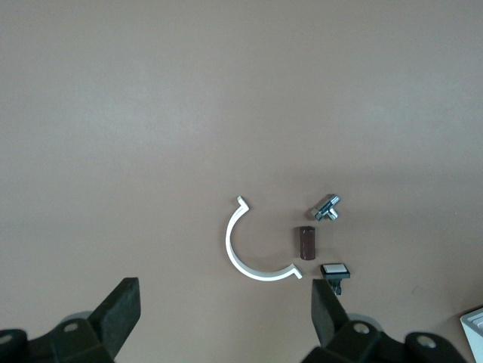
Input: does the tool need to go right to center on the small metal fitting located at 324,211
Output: Yep
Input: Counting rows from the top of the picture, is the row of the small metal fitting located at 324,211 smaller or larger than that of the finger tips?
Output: Smaller
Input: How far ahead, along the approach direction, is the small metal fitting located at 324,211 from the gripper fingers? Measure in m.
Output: Roughly 0.394 m
